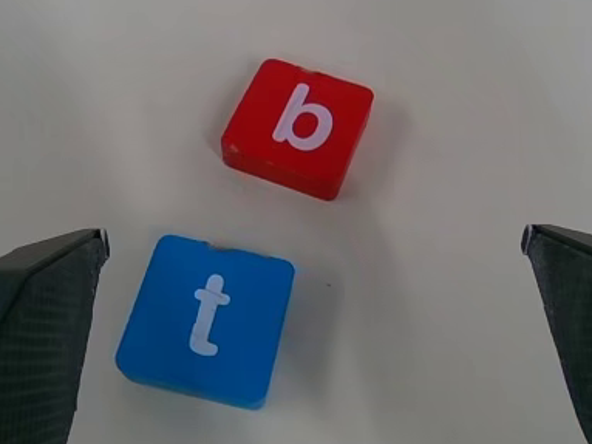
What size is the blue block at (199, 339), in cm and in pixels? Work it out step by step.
True size ≈ 3.3 cm
Endpoints: (187, 394), (221, 249)
Size in pixels = sqrt((221 - 187)^2 + (394 - 249)^2) = 149 px
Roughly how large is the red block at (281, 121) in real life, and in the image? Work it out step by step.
True size ≈ 3.2 cm
Endpoints: (239, 106), (354, 147)
Size in pixels = sqrt((354 - 239)^2 + (147 - 106)^2) = 122 px
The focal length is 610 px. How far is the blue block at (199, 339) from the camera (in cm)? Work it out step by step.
Depth = focal length * true size / size in pixels = 610 * 3.3 / 149 = 13.5 cm
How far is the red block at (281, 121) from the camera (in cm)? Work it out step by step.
Depth = focal length * true size / size in pixels = 610 * 3.2 / 122 = 16.0 cm
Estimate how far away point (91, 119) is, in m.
0.180
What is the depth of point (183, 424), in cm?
13.4
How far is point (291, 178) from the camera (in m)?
0.157
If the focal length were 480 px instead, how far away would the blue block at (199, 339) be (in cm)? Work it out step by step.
Depth = focal length * true size / size in pixels = 480 * 3.3 / 149 = 10.6 cm
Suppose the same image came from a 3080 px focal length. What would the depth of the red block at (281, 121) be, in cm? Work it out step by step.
Depth = focal length * true size / size in pixels = 3080 * 3.2 / 122 = 80.8 cm
